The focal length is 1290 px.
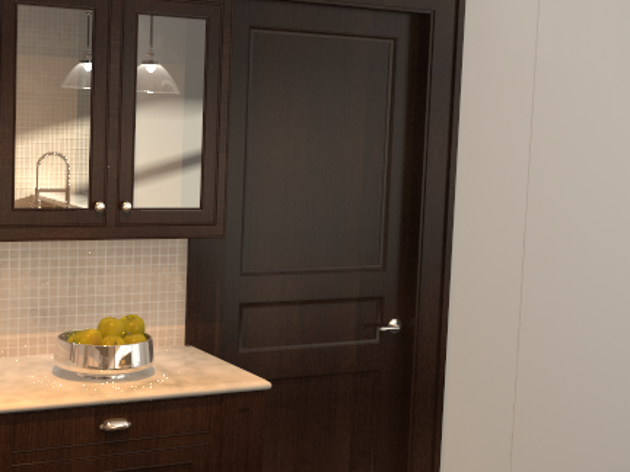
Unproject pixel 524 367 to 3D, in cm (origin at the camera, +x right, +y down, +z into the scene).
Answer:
(91, 57, 553)

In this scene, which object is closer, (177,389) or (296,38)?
(177,389)

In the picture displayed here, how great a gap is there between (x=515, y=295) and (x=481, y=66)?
3.25 ft

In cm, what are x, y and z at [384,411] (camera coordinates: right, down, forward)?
(29, 72, 529)

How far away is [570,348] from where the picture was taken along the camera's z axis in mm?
5646

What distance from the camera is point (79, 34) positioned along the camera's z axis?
4.10 m

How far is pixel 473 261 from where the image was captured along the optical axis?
17.5ft

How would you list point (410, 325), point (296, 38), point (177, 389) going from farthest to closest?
point (410, 325)
point (296, 38)
point (177, 389)

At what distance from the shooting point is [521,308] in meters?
5.48

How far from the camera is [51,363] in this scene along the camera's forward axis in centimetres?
434

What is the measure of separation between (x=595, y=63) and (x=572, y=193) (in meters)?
0.57

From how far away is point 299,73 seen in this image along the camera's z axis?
4.94 m

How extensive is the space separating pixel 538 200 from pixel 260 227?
50.5 inches

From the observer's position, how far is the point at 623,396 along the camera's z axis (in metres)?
5.84

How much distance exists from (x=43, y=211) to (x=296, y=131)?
3.94 feet

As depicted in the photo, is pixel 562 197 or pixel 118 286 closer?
pixel 118 286

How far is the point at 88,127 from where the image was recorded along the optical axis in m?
4.15

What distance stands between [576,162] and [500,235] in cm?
50

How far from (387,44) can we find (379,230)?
0.75 m

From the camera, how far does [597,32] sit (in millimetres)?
5509

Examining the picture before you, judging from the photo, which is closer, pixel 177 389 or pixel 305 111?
pixel 177 389

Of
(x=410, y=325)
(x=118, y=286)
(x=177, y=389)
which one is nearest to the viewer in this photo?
(x=177, y=389)

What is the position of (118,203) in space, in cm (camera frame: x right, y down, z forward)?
(-63, -11, 423)
